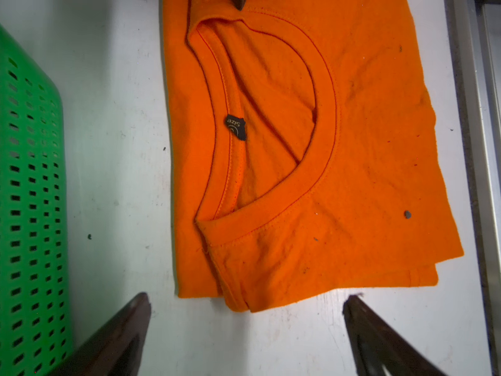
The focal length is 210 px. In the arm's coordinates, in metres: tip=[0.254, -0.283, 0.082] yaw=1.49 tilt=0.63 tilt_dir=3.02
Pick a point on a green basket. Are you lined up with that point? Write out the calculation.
Green basket: pixel (11, 329)
Going straight down, the gripper lands at: (248, 273)
Offset right in the image ≈ -0.120 m
Offset up in the image ≈ -0.015 m
Image right, in the arm's axes = (cos(yaw), sin(yaw)) = (cos(1.49), sin(1.49)) = (0.081, 0.997)
Image up, in the arm's axes = (-sin(yaw), cos(yaw)) = (-0.997, 0.081)
Move = offset right * image right + offset up * image up = -0.120 * (0.081, 0.997) + (-0.015) * (-0.997, 0.081) = (0.005, -0.121) m
New position = tip + move = (0.254, -0.283) + (0.005, -0.121) = (0.259, -0.404) m
Distance to move = sqrt(0.005^2 + (-0.121)^2) = 0.121 m
Lined up (within 0.02 m)? 0.121 >= 0.02, so no
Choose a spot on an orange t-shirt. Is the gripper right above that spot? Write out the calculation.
Orange t-shirt: pixel (312, 208)
Going straight down, the gripper lands at: (248, 273)
Offset right in the image ≈ 0.048 m
Offset up in the image ≈ 0.043 m
Image right, in the arm's axes = (cos(yaw), sin(yaw)) = (cos(1.49), sin(1.49)) = (0.081, 0.997)
Image up, in the arm's axes = (-sin(yaw), cos(yaw)) = (-0.997, 0.081)
Move = offset right * image right + offset up * image up = 0.048 * (0.081, 0.997) + 0.043 * (-0.997, 0.081) = (-0.039, 0.051) m
New position = tip + move = (0.254, -0.283) + (-0.039, 0.051) = (0.215, -0.232) m
Distance to move = sqrt((-0.039)^2 + 0.051^2) = 0.064 m
Lined up (within 0.02 m)? 0.064 >= 0.02, so no
